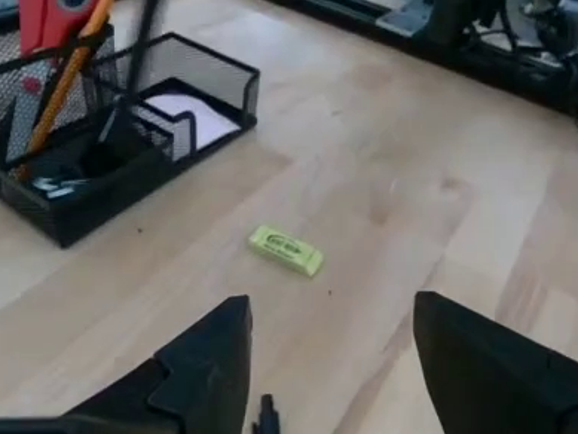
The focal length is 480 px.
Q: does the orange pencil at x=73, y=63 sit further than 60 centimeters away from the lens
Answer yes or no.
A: no
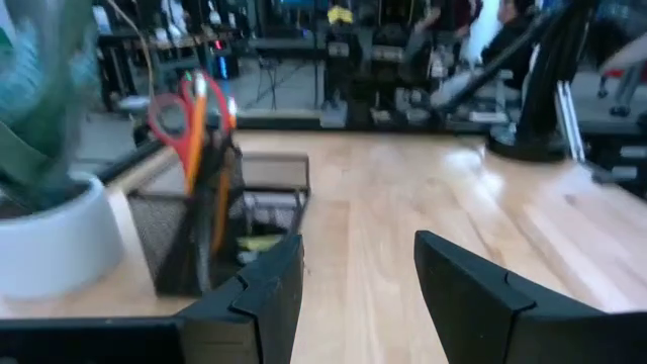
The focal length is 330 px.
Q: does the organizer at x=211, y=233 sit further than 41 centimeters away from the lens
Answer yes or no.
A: no
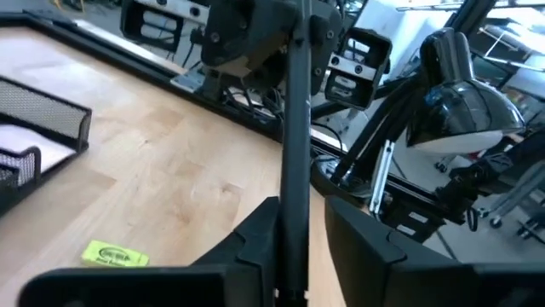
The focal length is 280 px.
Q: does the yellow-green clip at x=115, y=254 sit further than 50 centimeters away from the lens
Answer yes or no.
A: no
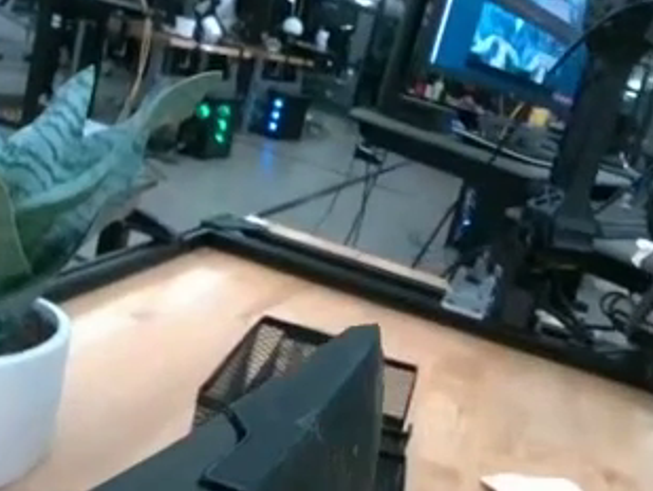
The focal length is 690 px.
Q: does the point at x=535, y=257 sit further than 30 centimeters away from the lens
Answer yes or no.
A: yes
